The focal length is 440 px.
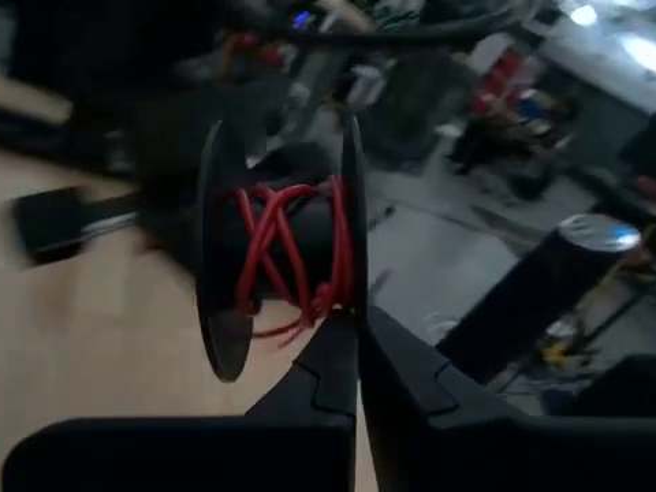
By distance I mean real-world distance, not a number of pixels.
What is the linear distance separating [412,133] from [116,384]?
276.0cm

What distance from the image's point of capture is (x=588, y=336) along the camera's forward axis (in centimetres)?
246.6

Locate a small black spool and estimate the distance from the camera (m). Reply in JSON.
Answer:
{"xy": [276, 252], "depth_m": 0.123}

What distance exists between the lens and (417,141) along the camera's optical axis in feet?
9.439

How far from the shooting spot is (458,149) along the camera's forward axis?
493.0 centimetres

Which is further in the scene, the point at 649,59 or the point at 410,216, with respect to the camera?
the point at 649,59

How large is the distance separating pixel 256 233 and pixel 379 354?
0.188ft

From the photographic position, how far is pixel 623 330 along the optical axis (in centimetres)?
273.6

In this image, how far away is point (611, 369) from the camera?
69.14 inches

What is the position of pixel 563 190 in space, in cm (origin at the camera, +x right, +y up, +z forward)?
(240.7, 56.6, 458.9)

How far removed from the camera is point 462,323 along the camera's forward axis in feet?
3.384

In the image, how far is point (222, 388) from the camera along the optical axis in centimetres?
40.6

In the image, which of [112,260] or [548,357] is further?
[548,357]

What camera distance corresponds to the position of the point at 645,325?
2732 mm

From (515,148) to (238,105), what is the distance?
500.5 centimetres

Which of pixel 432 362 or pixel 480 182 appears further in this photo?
pixel 480 182

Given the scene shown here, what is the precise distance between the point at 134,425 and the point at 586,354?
288.9cm

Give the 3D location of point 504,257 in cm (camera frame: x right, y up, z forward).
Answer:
(149.6, -9.9, 379.9)
